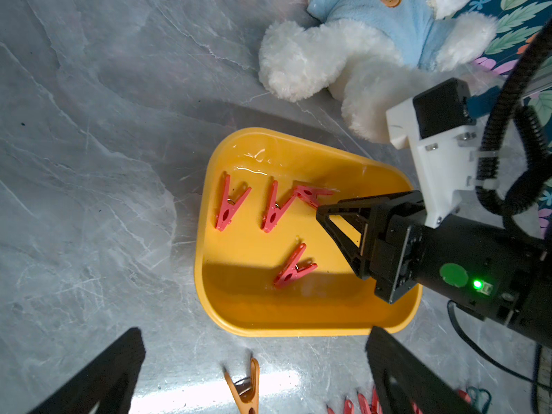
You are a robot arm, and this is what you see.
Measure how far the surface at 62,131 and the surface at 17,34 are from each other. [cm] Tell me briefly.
That's roughly 9.1 cm.
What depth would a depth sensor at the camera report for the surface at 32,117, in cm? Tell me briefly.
Estimated at 19.0 cm.
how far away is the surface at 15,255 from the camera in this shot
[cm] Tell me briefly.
Around 17.3 cm.
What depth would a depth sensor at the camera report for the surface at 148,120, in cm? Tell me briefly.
23.0 cm.
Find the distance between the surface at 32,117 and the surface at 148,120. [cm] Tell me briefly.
It comes to 9.3 cm.
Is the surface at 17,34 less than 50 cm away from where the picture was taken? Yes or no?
Yes.
